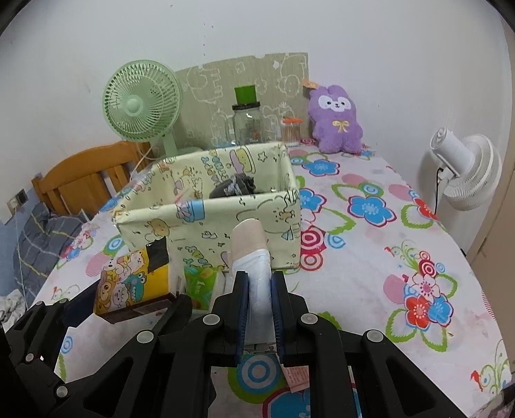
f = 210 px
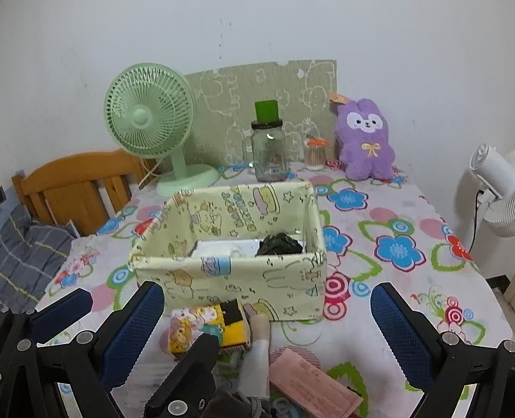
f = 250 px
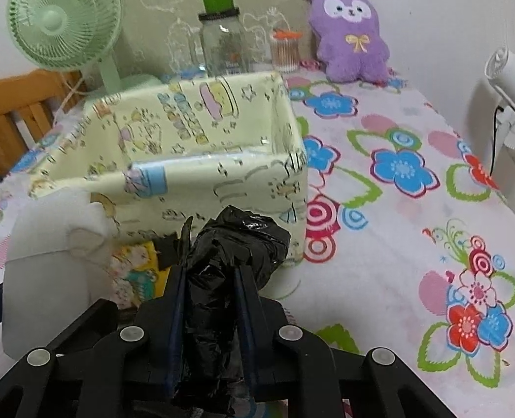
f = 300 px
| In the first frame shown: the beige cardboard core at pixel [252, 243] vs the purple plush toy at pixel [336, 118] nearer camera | The beige cardboard core |
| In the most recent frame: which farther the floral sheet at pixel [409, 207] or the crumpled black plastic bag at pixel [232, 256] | The floral sheet |
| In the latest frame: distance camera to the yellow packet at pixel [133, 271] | 18.3 cm |
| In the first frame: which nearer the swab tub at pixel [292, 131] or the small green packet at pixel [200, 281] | The small green packet |
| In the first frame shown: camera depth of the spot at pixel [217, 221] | 19.0 cm |
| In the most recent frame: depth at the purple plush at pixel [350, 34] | 44.9 cm |
